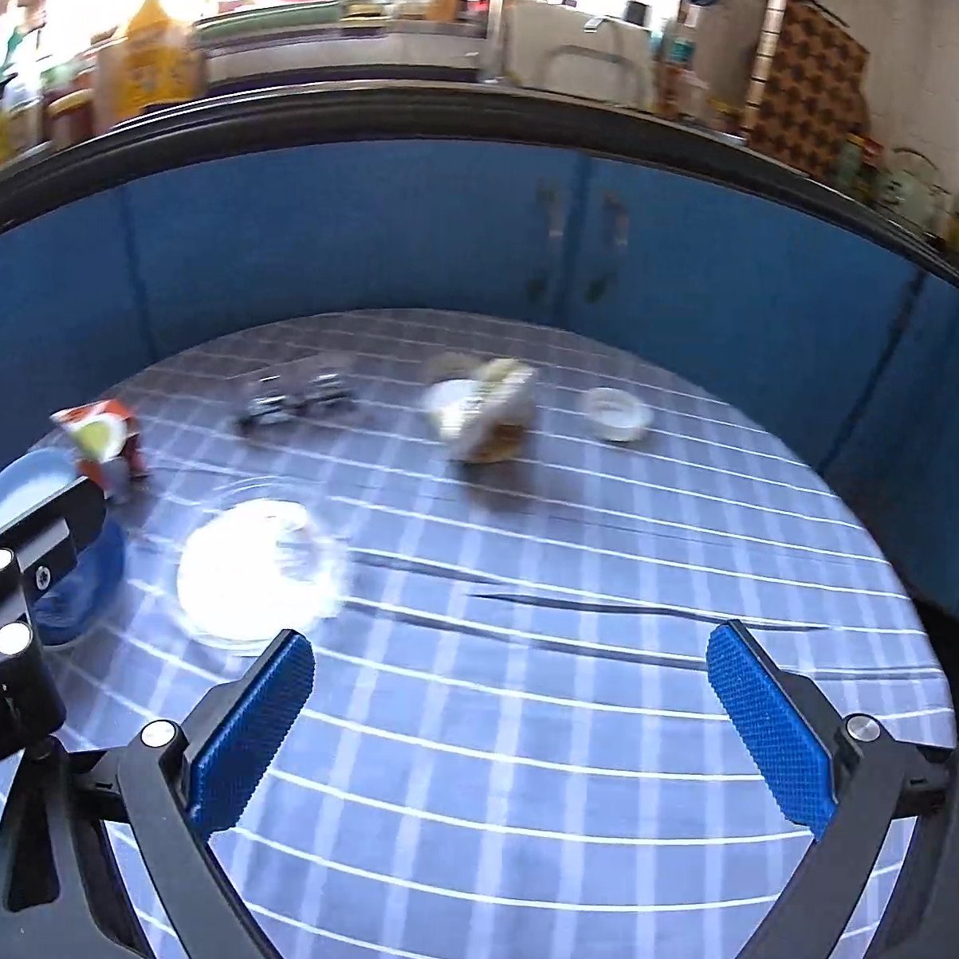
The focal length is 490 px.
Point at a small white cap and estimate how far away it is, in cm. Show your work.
Location: (619, 414)
Edges: (580, 405), (649, 425)
Size in the image = √((649 − 580)² + (425 − 405)²) = 72 px
Physical size ≈ 4.3 cm
Distance from the camera = focal length × physical size ÷ size in the image = 490 × 4.3 ÷ 72 = 29.3 cm
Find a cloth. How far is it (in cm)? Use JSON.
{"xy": [551, 785], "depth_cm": 14.6}
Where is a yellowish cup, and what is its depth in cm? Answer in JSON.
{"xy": [487, 410], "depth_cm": 22.3}
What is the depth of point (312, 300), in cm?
35.3
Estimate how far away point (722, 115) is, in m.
0.73
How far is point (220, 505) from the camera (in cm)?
21.1
